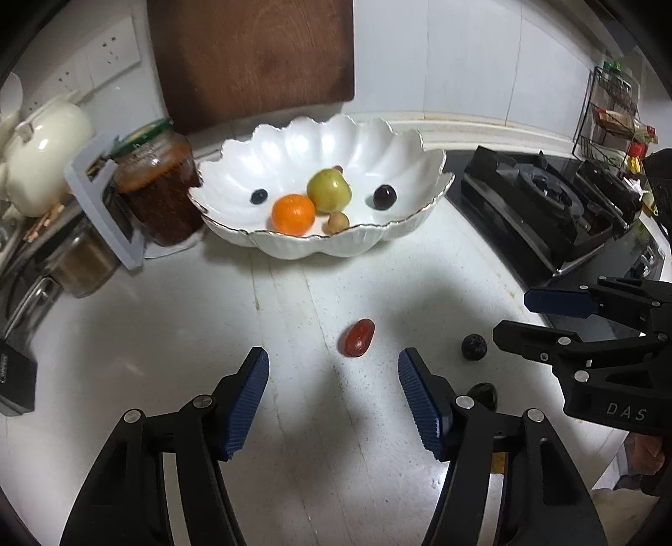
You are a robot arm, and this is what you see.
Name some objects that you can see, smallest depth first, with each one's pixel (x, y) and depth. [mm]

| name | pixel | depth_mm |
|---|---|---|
| blueberry | [485, 393] | 142 |
| blueberry | [473, 346] | 173 |
| glass jar | [155, 173] | 200 |
| small brown fruit | [337, 222] | 244 |
| green fruit | [329, 192] | 248 |
| dark purple grape | [384, 196] | 265 |
| white scalloped bowl | [236, 196] | 287 |
| blueberry | [258, 196] | 294 |

